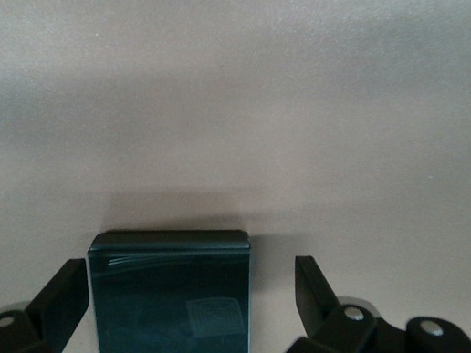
<question>tool tip to the black phone at [169, 293], distance please
Give it in mm.</question>
<answer>17</answer>
